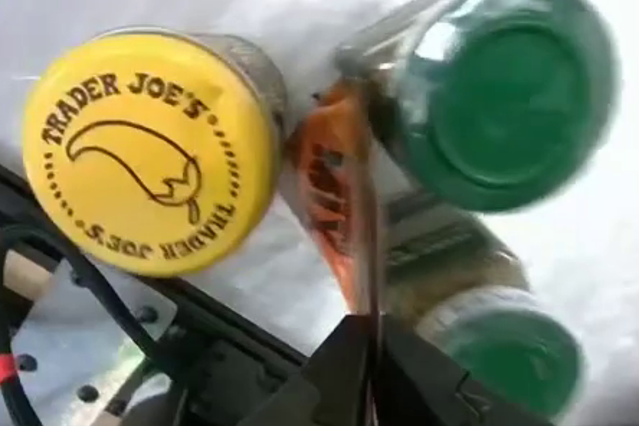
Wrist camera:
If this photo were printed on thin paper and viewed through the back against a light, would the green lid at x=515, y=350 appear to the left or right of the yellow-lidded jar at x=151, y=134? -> left
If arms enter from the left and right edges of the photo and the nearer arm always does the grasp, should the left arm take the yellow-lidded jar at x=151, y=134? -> yes
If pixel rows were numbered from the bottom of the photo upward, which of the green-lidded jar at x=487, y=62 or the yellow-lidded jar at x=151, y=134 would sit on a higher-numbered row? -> the green-lidded jar
